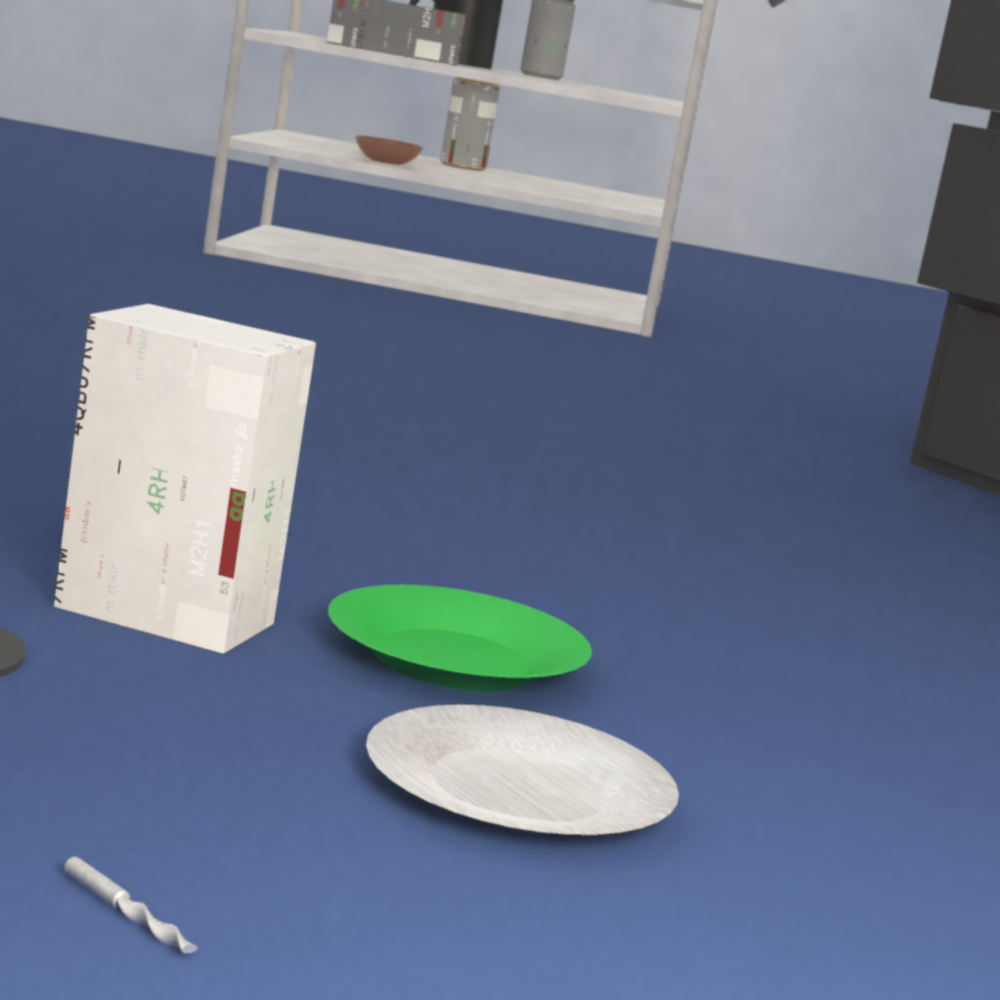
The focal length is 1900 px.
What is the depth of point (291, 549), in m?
1.24
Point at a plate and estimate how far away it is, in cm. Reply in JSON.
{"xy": [522, 769], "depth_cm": 93.2}
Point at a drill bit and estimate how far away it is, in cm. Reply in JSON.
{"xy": [125, 904], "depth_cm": 72.6}
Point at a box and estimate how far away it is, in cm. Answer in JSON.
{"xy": [182, 475], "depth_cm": 101.6}
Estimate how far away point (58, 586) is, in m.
1.05
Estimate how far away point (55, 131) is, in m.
3.80
